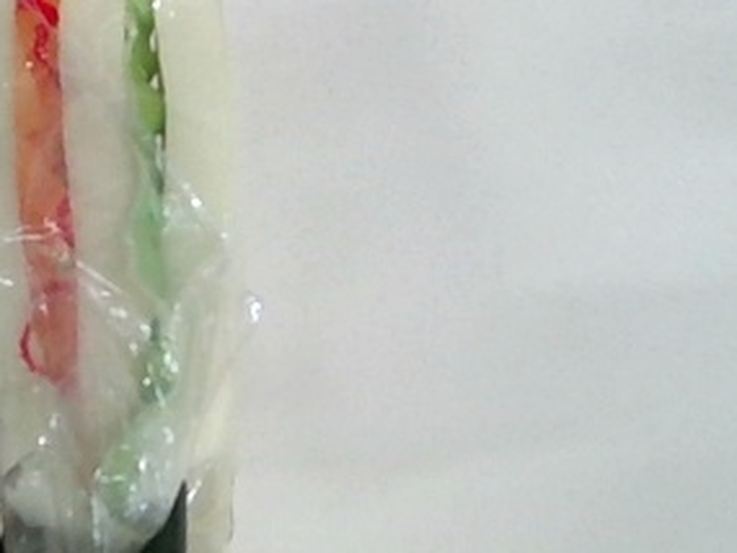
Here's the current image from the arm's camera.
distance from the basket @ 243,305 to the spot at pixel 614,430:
basket not found
sandwich position in the image:
91,215
